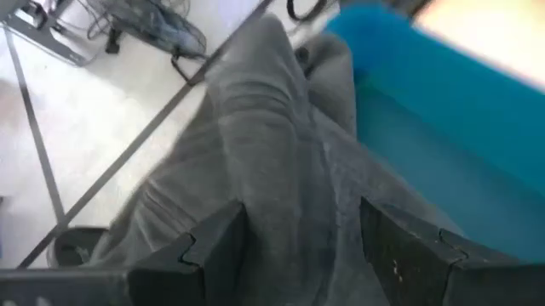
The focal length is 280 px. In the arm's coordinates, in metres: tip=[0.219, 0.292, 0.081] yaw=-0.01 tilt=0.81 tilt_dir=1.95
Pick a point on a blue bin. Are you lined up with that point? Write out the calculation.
Blue bin: pixel (409, 93)
Spot straight below the gripper: (300, 203)
Error right in the picture ≈ 0.056 m
Error up in the picture ≈ 0.079 m
Picture right, in the arm's axes = (cos(yaw), sin(yaw)) = (cos(-0.01), sin(-0.01)) = (1.000, -0.010)
Picture up, in the arm's axes = (-sin(yaw), cos(yaw)) = (0.010, 1.000)
Move = error right · picture right + error up · picture up = 0.056 · (1.000, -0.010) + 0.079 · (0.010, 1.000) = (0.057, 0.078) m
New position = tip + move = (0.219, 0.292) + (0.057, 0.078) = (0.276, 0.370) m
Distance to move = √(0.057² + 0.078²) = 0.097 m
Lined up (within 0.02 m)? 0.097 ≥ 0.02, so no
